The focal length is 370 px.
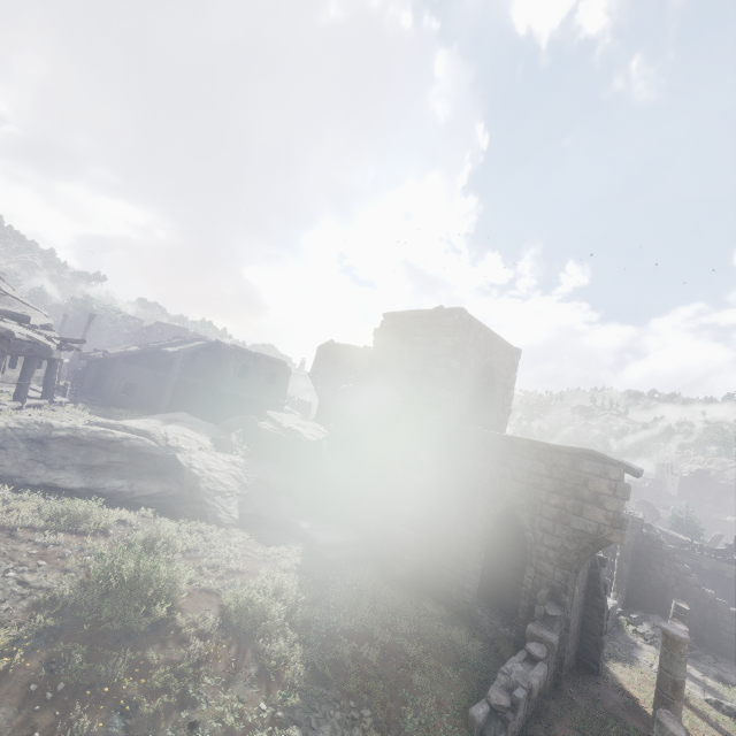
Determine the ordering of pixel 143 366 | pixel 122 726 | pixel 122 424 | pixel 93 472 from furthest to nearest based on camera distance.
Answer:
1. pixel 143 366
2. pixel 122 424
3. pixel 93 472
4. pixel 122 726

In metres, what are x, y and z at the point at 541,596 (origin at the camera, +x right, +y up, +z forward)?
(5.07, -6.68, 10.77)

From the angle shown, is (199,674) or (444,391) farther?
(444,391)

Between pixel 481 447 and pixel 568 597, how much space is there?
16.5 ft

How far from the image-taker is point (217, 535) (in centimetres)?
1152

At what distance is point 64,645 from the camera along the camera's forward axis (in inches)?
241

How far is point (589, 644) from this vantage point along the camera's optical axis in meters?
12.6

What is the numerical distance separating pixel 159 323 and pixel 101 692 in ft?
183

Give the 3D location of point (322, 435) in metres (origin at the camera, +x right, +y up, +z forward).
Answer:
(-2.44, -3.62, 19.78)

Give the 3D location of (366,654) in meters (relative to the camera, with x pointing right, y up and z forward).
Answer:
(-0.04, -6.63, 8.50)

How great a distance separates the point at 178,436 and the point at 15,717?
1144 cm

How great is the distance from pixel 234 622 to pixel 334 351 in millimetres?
25348

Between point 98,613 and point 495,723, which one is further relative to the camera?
point 495,723

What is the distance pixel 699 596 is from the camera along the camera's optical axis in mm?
20062

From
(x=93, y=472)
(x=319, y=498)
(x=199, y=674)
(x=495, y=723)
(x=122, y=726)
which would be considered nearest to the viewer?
(x=122, y=726)

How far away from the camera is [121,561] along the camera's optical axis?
311 inches

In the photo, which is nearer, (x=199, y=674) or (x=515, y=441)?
(x=199, y=674)

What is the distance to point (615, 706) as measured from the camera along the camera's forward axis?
36.1 feet

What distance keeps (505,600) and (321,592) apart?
859 cm

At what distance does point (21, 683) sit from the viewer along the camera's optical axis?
553 cm

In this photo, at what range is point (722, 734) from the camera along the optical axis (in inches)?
469

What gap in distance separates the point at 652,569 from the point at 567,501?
54.2 ft

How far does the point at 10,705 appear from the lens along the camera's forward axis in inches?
207
